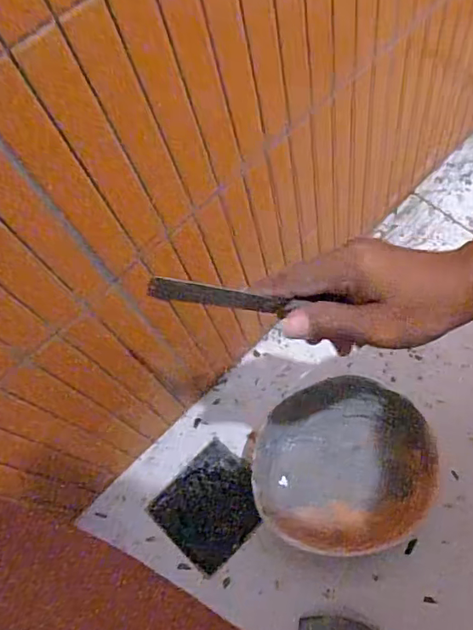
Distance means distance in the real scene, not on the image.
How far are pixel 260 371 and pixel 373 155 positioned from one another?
319mm

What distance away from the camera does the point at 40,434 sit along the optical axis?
0.609m

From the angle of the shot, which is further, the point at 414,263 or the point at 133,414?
the point at 133,414

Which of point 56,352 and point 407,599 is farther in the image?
point 56,352

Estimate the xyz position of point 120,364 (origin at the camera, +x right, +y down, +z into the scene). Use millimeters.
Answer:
(-130, 61, 637)

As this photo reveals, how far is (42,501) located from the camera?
591mm

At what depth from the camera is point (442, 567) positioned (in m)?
0.492

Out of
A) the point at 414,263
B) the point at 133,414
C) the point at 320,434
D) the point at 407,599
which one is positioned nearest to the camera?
the point at 414,263

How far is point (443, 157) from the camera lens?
0.750 meters

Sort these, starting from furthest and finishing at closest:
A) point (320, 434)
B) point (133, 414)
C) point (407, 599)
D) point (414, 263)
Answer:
point (133, 414) → point (320, 434) → point (407, 599) → point (414, 263)

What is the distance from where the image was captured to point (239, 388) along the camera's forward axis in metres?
0.634

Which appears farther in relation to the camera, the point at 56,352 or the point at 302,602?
the point at 56,352

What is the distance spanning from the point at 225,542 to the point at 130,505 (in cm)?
11.6

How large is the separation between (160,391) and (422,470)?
31.9 cm

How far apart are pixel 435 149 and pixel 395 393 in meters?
0.390

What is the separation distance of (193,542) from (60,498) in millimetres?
153

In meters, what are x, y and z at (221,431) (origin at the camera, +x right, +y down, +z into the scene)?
(-0.015, 0.138, 0.610)

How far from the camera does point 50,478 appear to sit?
603 millimetres

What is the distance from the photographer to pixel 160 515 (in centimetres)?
58.5

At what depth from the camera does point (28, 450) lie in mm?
604

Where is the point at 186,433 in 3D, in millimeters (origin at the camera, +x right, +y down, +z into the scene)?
(-55, 141, 620)

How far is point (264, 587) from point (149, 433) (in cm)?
22.0

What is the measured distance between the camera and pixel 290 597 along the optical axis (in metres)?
0.508
